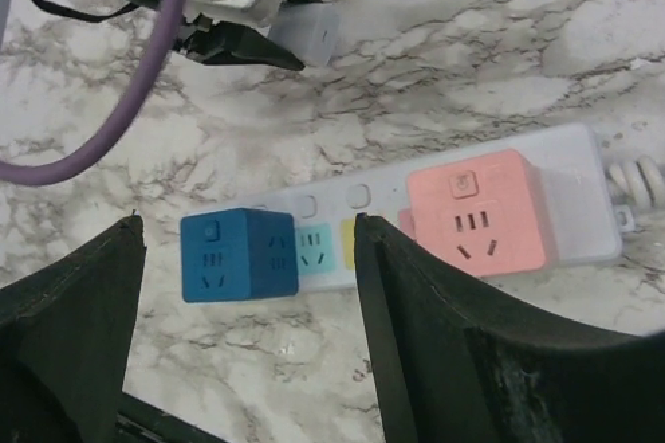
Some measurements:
Which vertical line of a 3x3 composition grid lies closer to the pink adapter: left or right? -> Right.
If this shot were displayed mirrored, like a selfie preview, is the plug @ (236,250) on the left or right of the pink adapter? -> Right.
